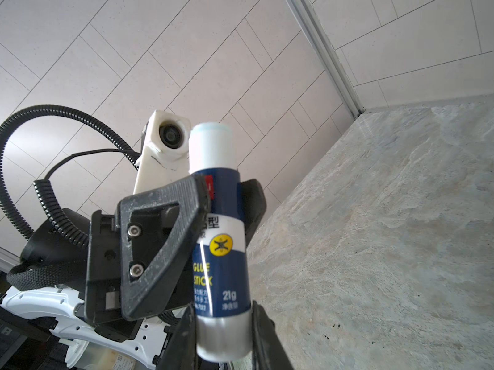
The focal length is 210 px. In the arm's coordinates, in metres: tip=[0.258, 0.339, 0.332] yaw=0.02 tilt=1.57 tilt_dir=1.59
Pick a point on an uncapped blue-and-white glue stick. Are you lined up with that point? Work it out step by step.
Uncapped blue-and-white glue stick: at (219, 244)
Where the gripper would land if it went straight down: (223, 318)
Error right in the image ≈ 0.022 m
Error up in the image ≈ 0.007 m
Image right, in the arm's axes = (cos(yaw), sin(yaw)) = (cos(0.02), sin(0.02)) = (1.000, 0.020)
Image up, in the arm's axes = (-sin(yaw), cos(yaw)) = (-0.020, 1.000)
Move = error right × image right + error up × image up = 0.022 × (1.000, 0.020) + 0.007 × (-0.020, 1.000) = (0.022, 0.007) m
Goal = tip + move = (0.258, 0.339) + (0.022, 0.007) = (0.280, 0.346) m
Distance to move = √(0.022² + 0.007²) = 0.023 m
Lined up (within 0.02 m)? 0.023 ≥ 0.02, so no
